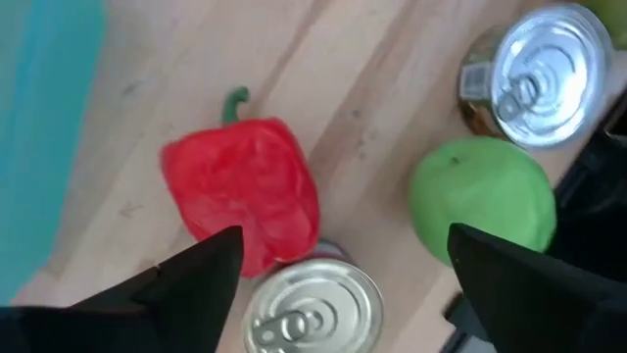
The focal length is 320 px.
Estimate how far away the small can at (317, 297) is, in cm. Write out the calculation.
Physical size ≈ 7.5 cm
Edge pixels: (253, 297), (381, 297)
Size in the image = 381 - 253 = 128 px
Distance from the camera = focal length × physical size / size in the image = 320 × 7.5 / 128 = 18.8 cm
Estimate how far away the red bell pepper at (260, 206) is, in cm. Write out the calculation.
Physical size ≈ 7.4 cm
Edge pixels: (200, 131), (300, 257)
Size in the image = √((300 - 200)² + (257 - 131)²) = 161 px
Distance from the camera = focal length × physical size / size in the image = 320 × 7.4 / 161 = 14.7 cm
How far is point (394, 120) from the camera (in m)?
0.213
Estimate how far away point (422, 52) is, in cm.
20.7
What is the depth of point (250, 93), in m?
0.191
